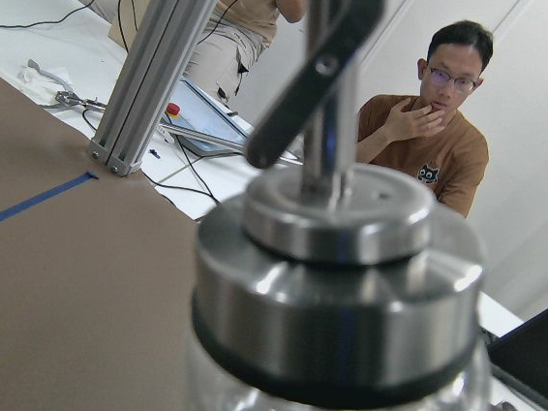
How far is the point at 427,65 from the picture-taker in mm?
1369

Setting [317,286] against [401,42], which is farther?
[401,42]

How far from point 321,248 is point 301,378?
5.0cm

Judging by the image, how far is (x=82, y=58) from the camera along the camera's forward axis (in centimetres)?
104.1

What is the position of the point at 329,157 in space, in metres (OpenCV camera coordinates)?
(0.024, -0.020, 0.191)

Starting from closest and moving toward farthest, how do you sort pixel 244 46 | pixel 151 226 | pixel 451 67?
pixel 151 226 → pixel 451 67 → pixel 244 46

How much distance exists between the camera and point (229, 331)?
0.595 feet

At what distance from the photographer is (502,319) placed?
1175mm

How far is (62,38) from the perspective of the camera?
1.066 meters

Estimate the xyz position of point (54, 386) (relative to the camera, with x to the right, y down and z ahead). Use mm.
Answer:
(-177, 146, 359)

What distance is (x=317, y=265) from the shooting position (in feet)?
0.586

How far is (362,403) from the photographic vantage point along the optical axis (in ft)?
0.572

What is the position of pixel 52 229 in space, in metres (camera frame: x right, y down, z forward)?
(-0.238, 0.025, 0.479)

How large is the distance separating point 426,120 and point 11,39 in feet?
3.640

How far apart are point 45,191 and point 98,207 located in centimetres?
6.1

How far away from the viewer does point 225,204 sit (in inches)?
9.13

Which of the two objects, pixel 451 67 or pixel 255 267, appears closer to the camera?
pixel 255 267

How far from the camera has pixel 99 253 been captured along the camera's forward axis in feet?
1.602

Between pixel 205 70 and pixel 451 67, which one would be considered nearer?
pixel 451 67

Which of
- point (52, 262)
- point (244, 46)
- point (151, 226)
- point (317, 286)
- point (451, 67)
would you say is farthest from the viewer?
point (244, 46)

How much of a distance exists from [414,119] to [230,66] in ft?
2.001

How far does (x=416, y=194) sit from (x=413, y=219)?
2.6cm

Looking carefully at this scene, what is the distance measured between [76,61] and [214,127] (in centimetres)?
34.4
